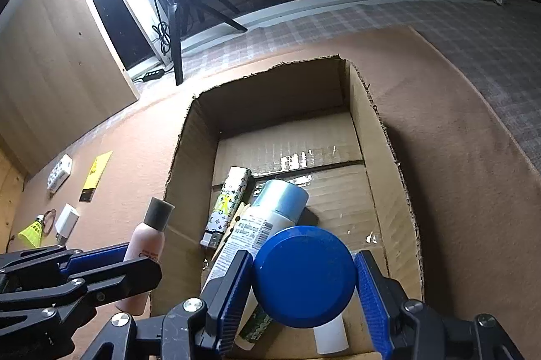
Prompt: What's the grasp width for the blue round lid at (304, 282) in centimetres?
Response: 4.5 centimeters

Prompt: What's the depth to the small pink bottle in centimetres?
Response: 12.0 centimeters

